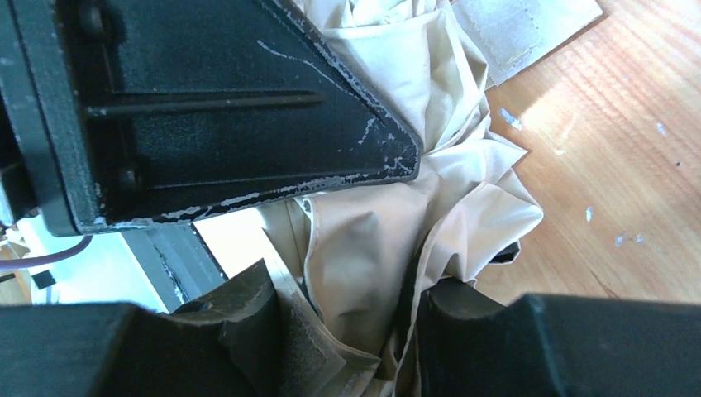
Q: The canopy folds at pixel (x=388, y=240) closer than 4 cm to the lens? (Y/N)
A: N.
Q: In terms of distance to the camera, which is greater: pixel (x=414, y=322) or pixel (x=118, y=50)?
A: pixel (x=414, y=322)
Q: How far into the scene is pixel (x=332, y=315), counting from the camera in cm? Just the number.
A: 9.9
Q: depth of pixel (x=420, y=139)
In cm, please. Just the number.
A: 10.1
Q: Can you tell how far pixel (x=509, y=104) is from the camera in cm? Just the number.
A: 11.2
